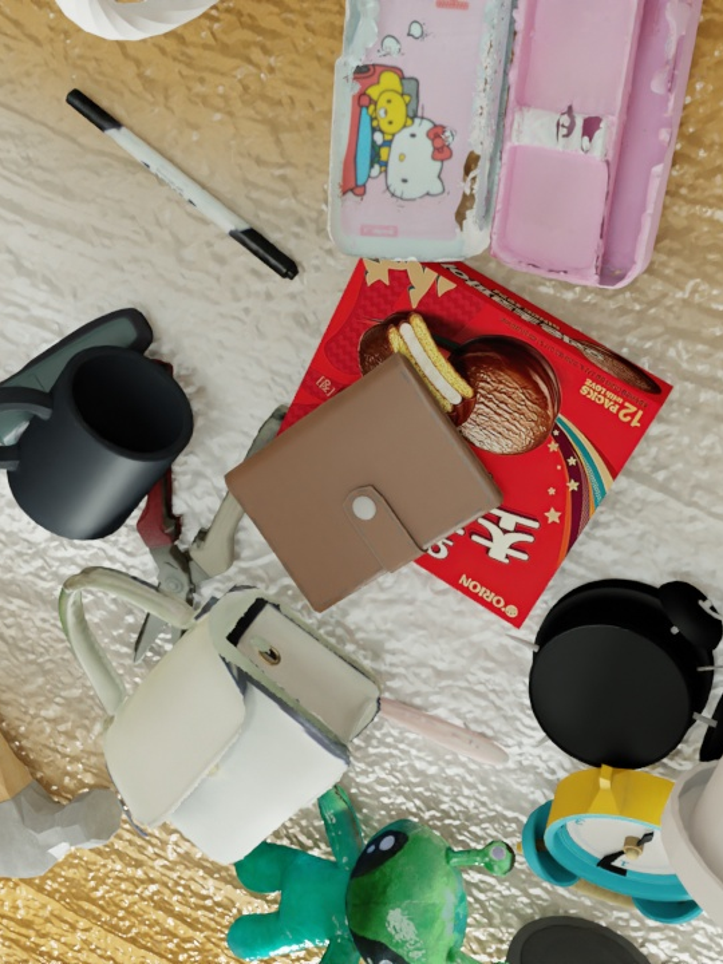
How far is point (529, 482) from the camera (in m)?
0.576
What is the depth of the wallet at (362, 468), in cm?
59.4
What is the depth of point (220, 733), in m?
0.627
